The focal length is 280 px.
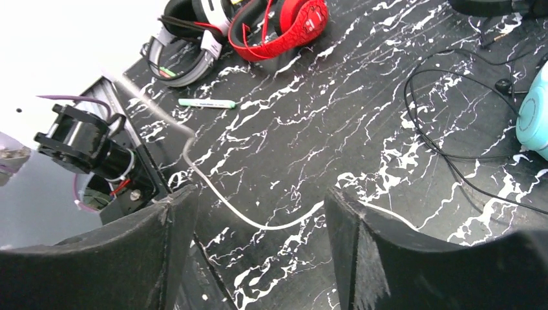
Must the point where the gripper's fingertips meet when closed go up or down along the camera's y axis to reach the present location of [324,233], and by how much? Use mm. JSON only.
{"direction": "down", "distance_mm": 74}

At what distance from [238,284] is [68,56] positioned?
622 millimetres

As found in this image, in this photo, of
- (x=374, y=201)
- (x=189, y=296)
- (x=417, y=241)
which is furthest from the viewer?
(x=189, y=296)

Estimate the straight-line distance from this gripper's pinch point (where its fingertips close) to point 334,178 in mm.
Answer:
234

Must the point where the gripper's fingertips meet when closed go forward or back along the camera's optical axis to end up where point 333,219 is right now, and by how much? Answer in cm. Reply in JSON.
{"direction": "back", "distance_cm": 2.4}

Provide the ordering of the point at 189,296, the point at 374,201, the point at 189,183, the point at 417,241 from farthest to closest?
1. the point at 189,183
2. the point at 189,296
3. the point at 374,201
4. the point at 417,241

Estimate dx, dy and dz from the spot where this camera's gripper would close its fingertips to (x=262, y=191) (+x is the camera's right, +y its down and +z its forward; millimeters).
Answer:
(-10, 30, 245)

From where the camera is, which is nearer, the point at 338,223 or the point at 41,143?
the point at 338,223

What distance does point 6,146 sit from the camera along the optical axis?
622mm

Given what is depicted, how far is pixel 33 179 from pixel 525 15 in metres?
0.924

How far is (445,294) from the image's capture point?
52 millimetres

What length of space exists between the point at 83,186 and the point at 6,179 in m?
0.272

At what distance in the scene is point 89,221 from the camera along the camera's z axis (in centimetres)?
48.7

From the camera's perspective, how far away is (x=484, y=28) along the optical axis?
38.8 centimetres

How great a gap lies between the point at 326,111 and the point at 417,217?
0.630 ft

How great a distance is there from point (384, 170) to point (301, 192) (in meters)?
0.108

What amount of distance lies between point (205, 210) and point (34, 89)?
52.8 centimetres

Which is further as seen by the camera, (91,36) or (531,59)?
(91,36)

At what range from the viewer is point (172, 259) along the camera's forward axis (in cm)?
10.8

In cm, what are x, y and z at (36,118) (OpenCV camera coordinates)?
(-31.6, -5.2, 36.8)

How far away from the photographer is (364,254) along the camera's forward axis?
8.5 cm

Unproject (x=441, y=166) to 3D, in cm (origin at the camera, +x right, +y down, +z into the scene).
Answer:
(19.6, 1.1, 32.6)

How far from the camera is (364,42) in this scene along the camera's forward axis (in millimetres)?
452

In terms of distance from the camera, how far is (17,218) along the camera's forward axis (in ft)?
1.840

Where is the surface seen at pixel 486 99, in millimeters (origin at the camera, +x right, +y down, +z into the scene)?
(263, -72, 344)

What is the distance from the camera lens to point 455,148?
13.01 inches

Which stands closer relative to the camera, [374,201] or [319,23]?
[374,201]
